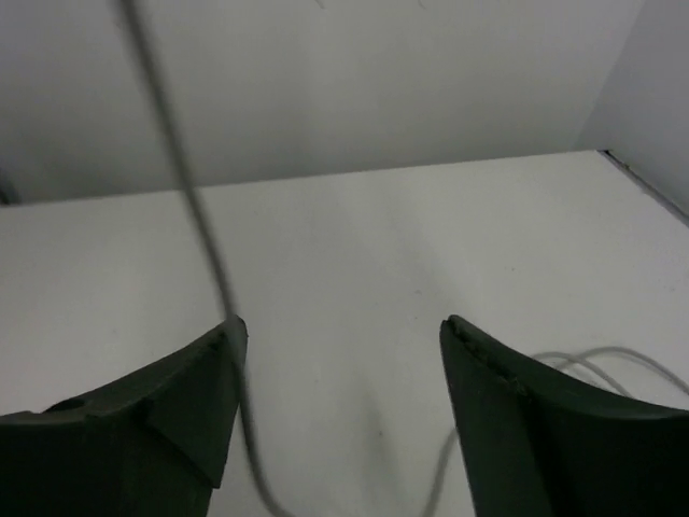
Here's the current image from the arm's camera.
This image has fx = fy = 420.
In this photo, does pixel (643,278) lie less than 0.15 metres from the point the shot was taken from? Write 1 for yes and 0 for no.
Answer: 0
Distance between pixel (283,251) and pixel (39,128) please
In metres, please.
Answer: 0.323
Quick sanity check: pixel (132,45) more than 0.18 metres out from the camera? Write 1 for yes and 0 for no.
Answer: 1
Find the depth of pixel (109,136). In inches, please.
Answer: 18.7
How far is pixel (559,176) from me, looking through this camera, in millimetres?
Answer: 484
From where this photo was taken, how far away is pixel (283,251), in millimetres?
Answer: 366
